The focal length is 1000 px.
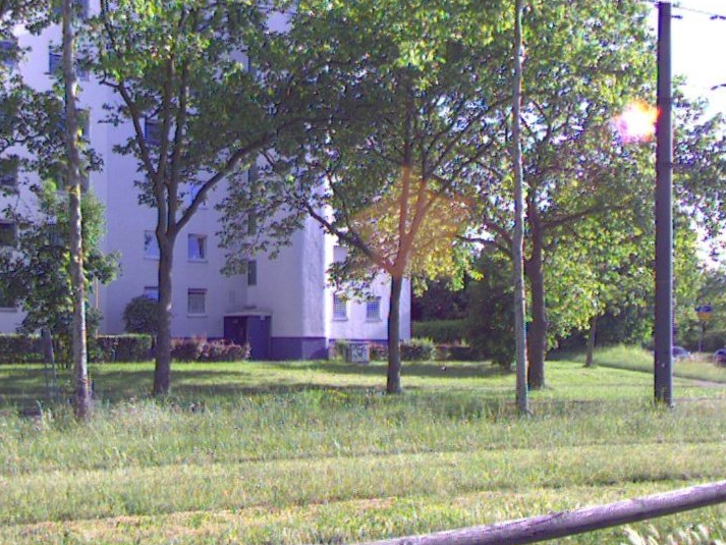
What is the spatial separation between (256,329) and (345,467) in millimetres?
42533

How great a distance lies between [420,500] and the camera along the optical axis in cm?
833

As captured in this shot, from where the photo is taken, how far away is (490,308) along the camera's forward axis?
2004 inches

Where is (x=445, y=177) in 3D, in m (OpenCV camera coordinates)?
(2.85, -3.21, 37.07)

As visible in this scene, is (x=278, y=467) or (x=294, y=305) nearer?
(x=278, y=467)

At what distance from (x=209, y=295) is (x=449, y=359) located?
518 inches

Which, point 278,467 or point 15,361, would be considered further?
point 15,361

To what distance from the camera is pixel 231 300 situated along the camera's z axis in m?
53.9

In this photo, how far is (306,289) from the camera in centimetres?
5214

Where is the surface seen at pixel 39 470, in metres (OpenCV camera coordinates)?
(-3.30, 1.94, 9.83)

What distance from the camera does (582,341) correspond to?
57.2m

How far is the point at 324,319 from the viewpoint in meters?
58.3

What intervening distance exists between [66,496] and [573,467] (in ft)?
17.7

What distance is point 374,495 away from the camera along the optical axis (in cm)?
859

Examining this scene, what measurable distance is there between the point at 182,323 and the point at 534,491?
4407 centimetres

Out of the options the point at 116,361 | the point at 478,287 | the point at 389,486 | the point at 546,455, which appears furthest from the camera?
the point at 478,287

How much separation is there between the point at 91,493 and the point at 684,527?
15.4 ft

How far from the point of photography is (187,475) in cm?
905

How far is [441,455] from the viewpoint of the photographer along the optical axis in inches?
440

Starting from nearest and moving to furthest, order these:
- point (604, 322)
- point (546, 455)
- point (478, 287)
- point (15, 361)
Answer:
point (546, 455) → point (15, 361) → point (478, 287) → point (604, 322)

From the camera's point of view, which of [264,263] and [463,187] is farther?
[264,263]

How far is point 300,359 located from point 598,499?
116 ft

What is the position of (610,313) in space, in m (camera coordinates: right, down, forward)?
(16.11, 2.69, 69.42)
